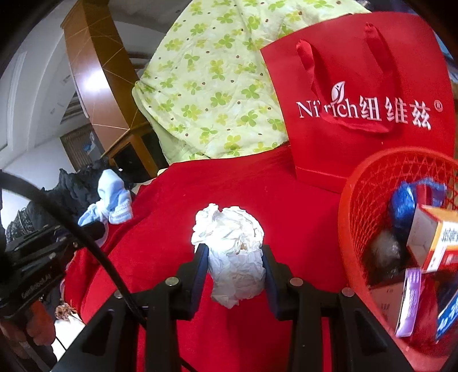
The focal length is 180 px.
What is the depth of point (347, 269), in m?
0.088
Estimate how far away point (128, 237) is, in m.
0.605
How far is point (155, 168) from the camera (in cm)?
112.4
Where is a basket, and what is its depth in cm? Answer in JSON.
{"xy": [368, 190], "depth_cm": 15.0}
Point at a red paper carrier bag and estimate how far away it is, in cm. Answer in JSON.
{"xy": [361, 85], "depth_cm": 16.3}
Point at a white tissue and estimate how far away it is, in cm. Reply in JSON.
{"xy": [232, 234], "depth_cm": 11.0}
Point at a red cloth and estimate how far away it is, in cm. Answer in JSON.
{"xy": [244, 337], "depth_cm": 18.3}
